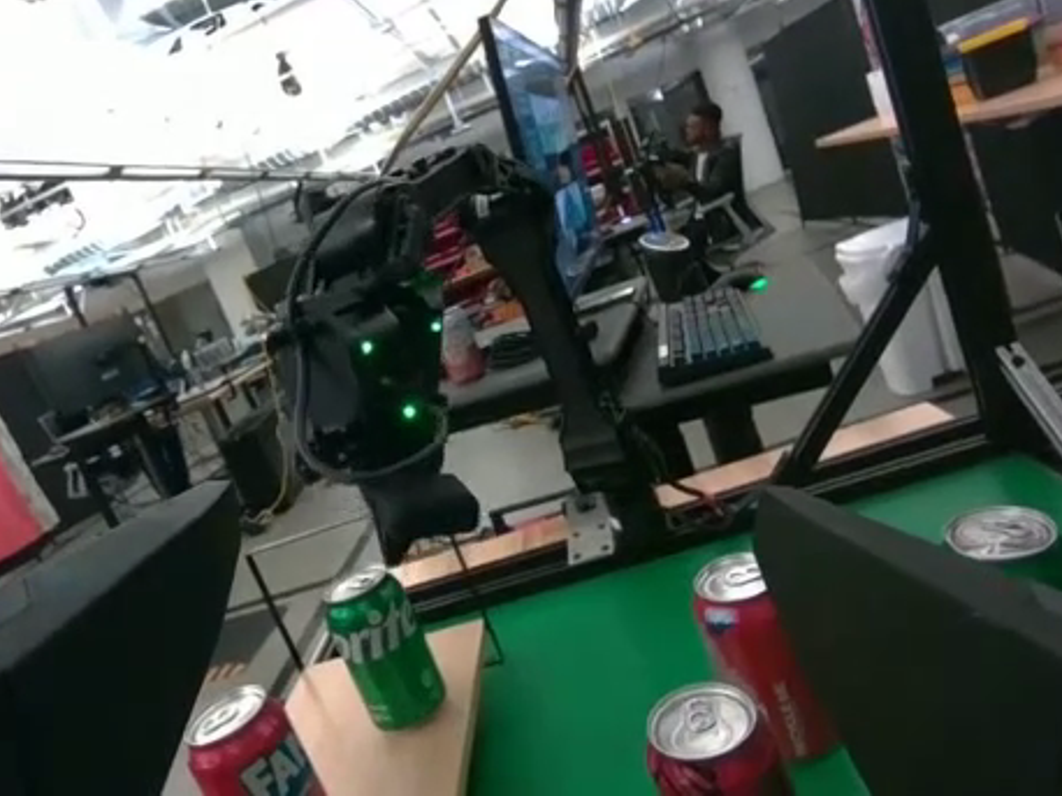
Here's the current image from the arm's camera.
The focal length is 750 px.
If I put my fingers on the right side of the green Sprite can near x=369, y=611, from the camera's view, are they between the green Sprite can near x=369, y=611 and the red cola can near x=710, y=746? Answer: yes
If the image is turned a quarter turn counterclockwise, does the green Sprite can near x=369, y=611 end up higher or lower than the red cola can near x=710, y=746? Answer: lower
